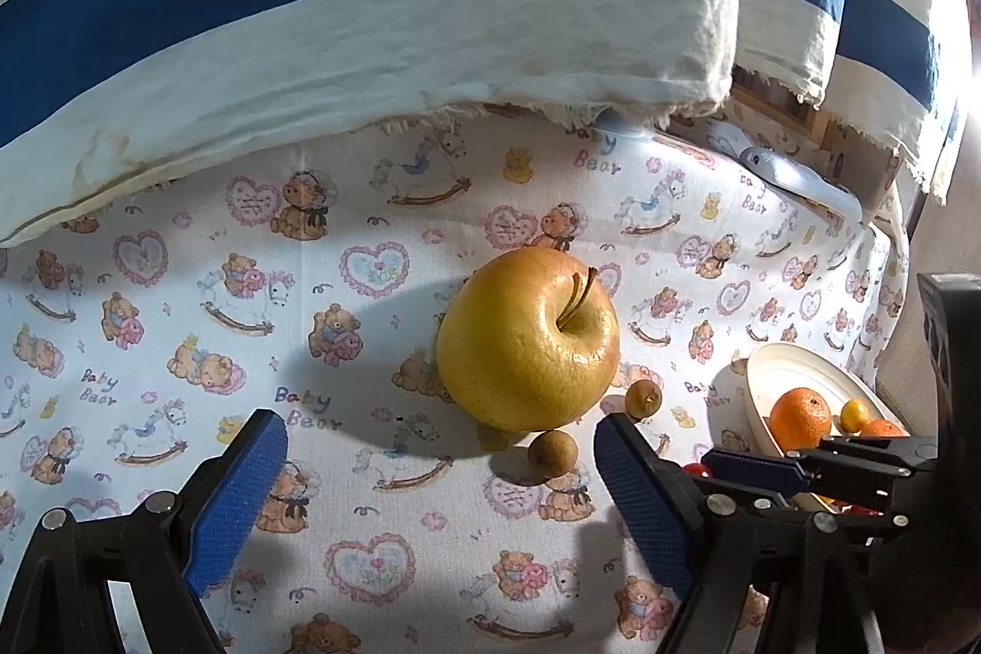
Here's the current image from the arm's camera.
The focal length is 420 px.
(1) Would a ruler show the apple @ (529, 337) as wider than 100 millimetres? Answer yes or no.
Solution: no
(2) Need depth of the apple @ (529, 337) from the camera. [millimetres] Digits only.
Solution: 170
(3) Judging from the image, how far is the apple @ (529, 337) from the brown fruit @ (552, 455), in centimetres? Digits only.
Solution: 5.9
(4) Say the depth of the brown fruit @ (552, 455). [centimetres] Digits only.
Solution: 18.0
